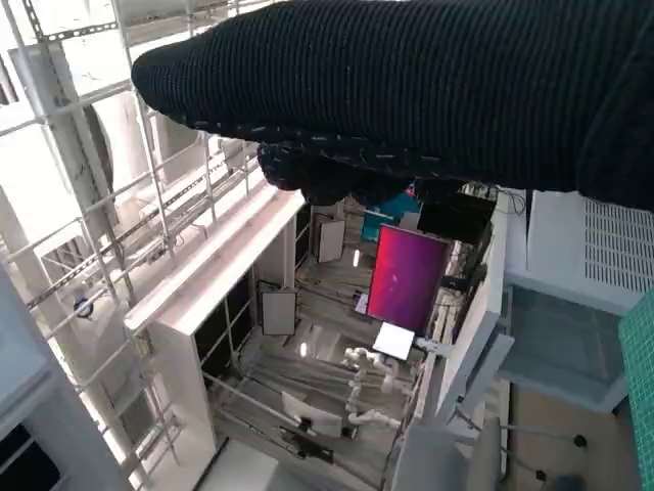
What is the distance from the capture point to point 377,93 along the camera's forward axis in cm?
6.7

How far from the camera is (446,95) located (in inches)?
2.47

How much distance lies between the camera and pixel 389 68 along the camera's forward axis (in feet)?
0.21

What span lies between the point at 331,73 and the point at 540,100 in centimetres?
3.2

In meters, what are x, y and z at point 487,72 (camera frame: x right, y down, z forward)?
(0.024, -0.025, 0.060)

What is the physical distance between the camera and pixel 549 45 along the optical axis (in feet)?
0.19

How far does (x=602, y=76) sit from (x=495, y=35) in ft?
0.05

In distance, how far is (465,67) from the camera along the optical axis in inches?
2.40

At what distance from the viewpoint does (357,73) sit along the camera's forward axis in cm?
6.6

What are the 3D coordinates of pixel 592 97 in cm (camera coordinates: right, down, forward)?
(3.7, -2.0, 5.6)

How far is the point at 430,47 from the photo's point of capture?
6.3 centimetres

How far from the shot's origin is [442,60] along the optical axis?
0.06m
